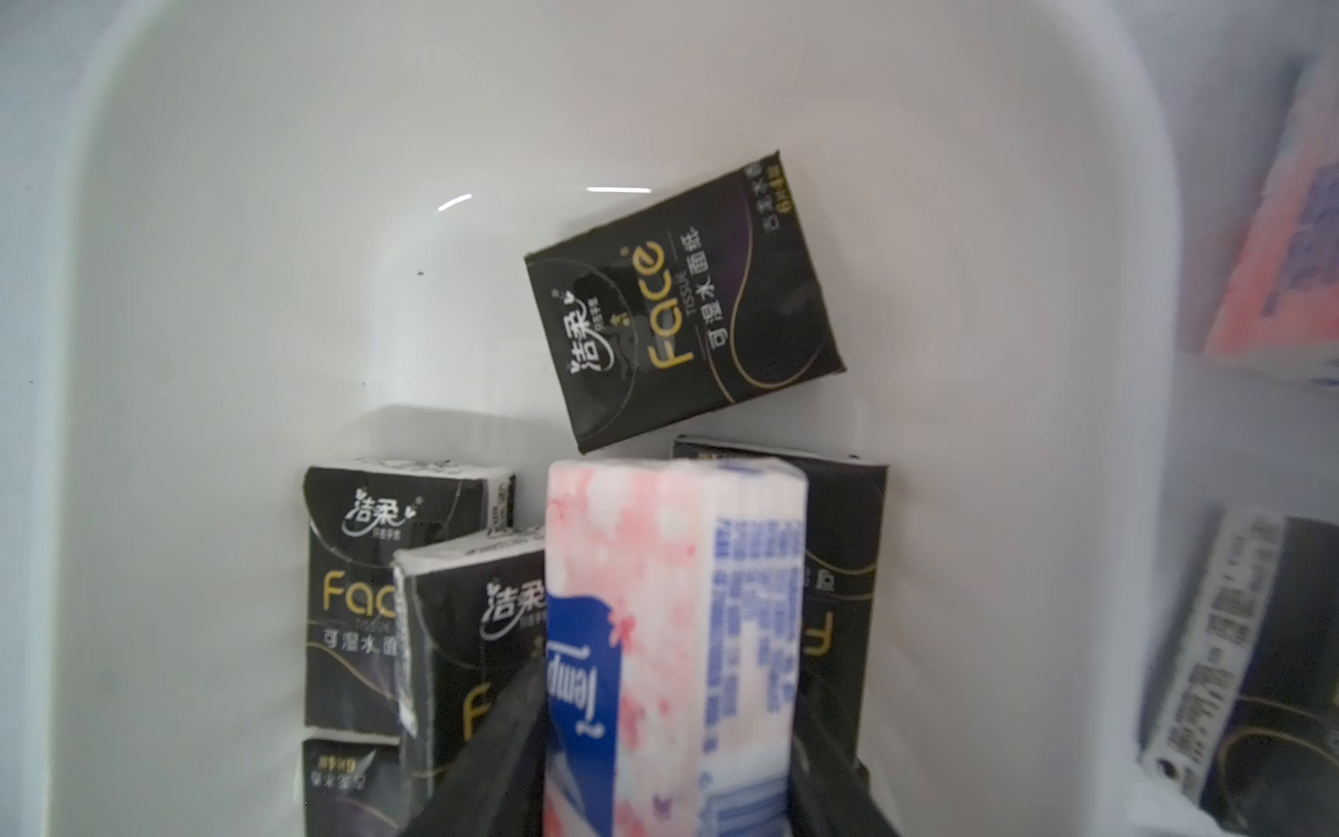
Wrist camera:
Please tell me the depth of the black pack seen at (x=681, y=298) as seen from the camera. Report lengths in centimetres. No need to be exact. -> 10 cm.
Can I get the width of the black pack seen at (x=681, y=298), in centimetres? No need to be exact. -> 6 cm.
